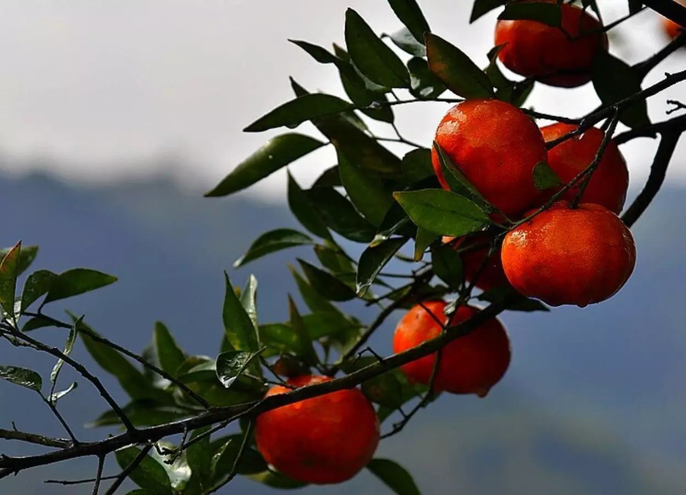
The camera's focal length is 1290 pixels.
[request] I'm curious how wide the ripe orange @ (570,254) is. In millimetres, please. Return JSON.
[reply] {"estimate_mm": 58}
